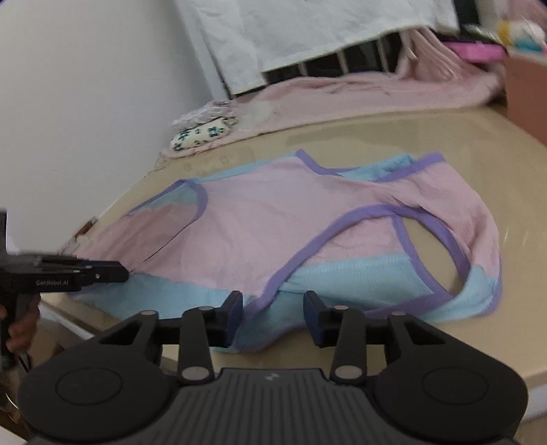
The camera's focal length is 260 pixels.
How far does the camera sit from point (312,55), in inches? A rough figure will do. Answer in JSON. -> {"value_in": 27}
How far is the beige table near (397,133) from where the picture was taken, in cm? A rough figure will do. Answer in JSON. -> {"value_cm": 39}
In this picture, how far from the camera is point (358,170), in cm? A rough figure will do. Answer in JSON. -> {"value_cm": 31}
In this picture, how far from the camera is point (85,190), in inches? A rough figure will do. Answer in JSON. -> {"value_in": 20}
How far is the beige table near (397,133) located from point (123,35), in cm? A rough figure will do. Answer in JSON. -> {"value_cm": 80}
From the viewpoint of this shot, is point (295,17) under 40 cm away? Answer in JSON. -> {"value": false}
